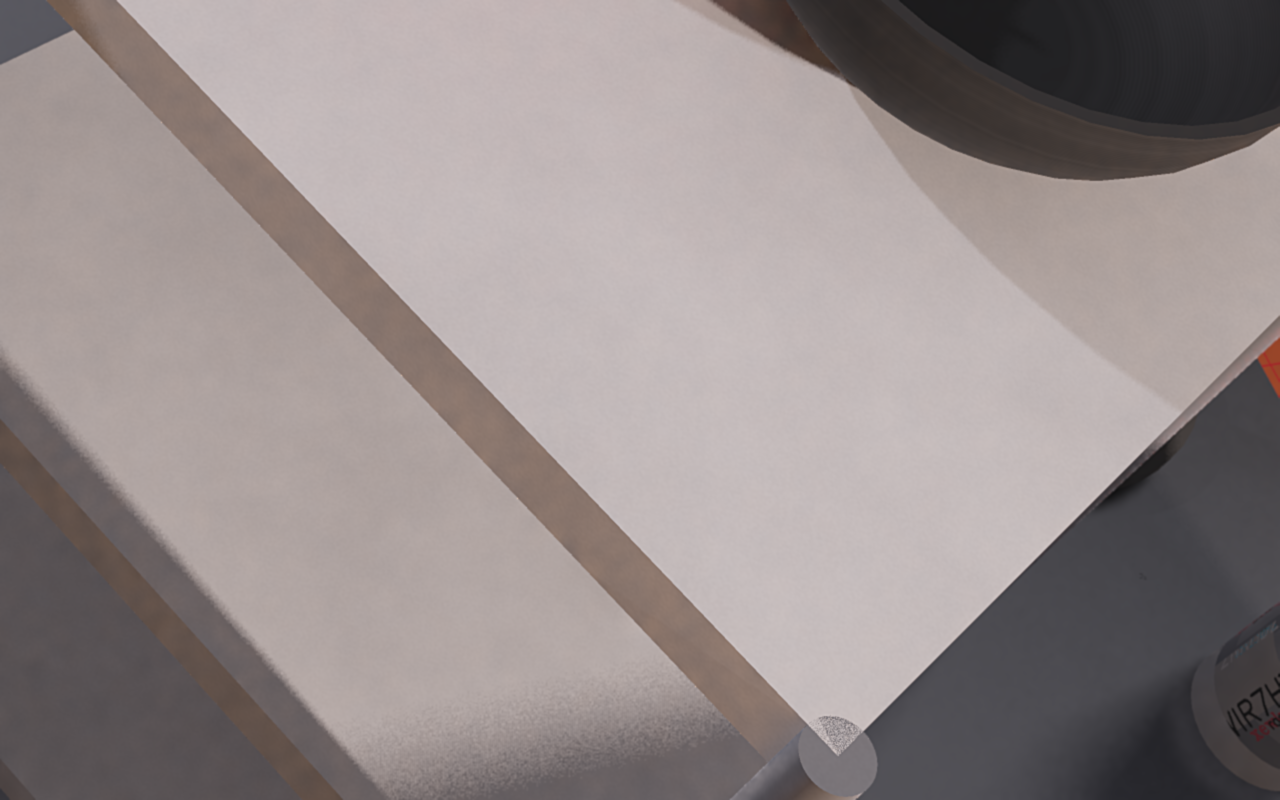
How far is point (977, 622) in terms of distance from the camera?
2.484 feet

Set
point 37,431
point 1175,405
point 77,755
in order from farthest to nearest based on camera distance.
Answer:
1. point 77,755
2. point 37,431
3. point 1175,405

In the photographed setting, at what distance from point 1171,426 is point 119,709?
0.314m

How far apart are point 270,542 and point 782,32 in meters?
0.167

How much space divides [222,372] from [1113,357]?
21.4 centimetres

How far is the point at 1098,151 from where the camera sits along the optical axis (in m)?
0.379

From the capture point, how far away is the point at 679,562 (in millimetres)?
348

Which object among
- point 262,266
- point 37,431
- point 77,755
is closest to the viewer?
point 37,431

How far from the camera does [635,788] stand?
490 millimetres

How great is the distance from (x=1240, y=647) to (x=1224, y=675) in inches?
0.46

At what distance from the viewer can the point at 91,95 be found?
0.538 meters

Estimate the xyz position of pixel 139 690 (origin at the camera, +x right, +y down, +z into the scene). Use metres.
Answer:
(-0.143, 0.083, 0.617)

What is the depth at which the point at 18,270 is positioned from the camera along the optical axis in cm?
50.4

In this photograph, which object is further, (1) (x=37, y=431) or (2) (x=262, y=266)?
(2) (x=262, y=266)

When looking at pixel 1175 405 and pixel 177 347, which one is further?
pixel 177 347

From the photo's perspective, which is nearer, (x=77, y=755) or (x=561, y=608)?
(x=561, y=608)

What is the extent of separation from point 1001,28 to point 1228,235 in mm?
62

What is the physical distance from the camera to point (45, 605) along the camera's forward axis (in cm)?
62.0

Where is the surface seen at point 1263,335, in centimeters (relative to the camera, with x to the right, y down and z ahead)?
(17.1, -1.8, 59.2)

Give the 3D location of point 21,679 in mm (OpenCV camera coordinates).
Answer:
(-174, 79, 606)

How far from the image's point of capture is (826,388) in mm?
378

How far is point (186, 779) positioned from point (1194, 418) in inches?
16.46

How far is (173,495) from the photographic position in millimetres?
487
